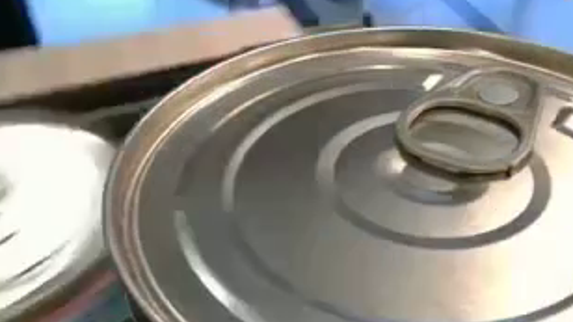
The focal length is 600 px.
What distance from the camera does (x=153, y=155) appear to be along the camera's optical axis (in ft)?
0.297

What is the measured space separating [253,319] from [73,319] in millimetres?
119

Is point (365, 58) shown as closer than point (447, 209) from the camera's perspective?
No

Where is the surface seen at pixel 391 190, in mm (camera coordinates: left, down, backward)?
(-15, 4, -82)

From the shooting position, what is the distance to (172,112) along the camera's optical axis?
97 millimetres

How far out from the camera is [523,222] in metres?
0.077

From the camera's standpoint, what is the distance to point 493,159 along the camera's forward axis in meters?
0.083

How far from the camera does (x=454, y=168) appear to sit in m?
0.082

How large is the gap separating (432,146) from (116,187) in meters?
0.045

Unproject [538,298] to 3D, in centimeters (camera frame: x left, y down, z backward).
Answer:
(-3.0, 1.6, -6.8)

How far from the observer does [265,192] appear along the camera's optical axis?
0.084m

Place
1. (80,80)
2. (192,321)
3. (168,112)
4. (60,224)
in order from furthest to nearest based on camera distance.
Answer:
1. (80,80)
2. (60,224)
3. (168,112)
4. (192,321)

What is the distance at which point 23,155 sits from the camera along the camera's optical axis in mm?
212

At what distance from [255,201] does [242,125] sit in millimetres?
17

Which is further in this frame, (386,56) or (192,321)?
(386,56)

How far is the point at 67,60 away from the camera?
0.636 metres

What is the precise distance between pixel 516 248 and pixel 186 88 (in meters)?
0.057

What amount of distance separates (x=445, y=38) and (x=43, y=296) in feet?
0.412

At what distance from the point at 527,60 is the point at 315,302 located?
0.205 ft

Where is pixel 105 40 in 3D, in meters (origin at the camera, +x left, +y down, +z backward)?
(0.188, -0.125, -0.675)

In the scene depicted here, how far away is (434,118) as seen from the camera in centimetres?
9.2

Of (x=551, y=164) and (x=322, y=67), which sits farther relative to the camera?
(x=322, y=67)

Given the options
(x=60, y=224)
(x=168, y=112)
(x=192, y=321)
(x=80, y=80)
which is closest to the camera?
(x=192, y=321)
